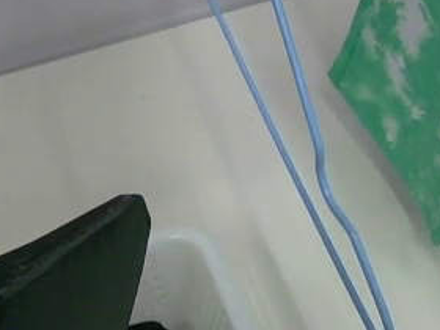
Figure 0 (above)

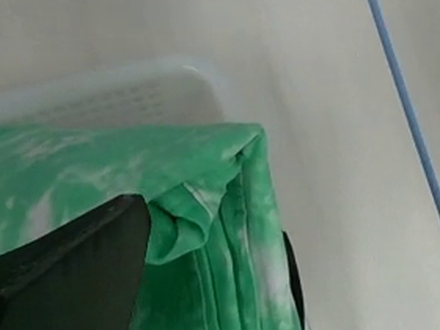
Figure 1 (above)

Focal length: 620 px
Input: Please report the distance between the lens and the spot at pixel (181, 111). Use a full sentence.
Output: Along the camera's viewing axis, the spot at pixel (181, 111) is 46.5 cm out.
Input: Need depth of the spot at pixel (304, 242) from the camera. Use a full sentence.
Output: As far as I can tell, the spot at pixel (304, 242) is 51.3 cm from the camera.
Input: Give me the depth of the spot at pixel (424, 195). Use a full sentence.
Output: As far as I can tell, the spot at pixel (424, 195) is 51.5 cm from the camera.
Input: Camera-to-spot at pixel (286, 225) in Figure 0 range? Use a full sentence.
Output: Along the camera's viewing axis, the spot at pixel (286, 225) in Figure 0 is 60.7 cm out.
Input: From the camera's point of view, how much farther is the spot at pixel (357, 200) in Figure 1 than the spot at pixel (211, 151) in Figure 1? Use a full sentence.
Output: The depth of the spot at pixel (357, 200) in Figure 1 minus the depth of the spot at pixel (211, 151) in Figure 1 comes out to 22.7 cm.
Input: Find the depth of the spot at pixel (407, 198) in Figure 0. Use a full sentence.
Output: In camera coordinates, the spot at pixel (407, 198) in Figure 0 has a depth of 60.2 cm.
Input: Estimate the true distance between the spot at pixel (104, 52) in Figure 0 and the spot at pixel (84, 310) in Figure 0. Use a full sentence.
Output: The Euclidean distance from the spot at pixel (104, 52) in Figure 0 to the spot at pixel (84, 310) in Figure 0 measures 65.8 cm.
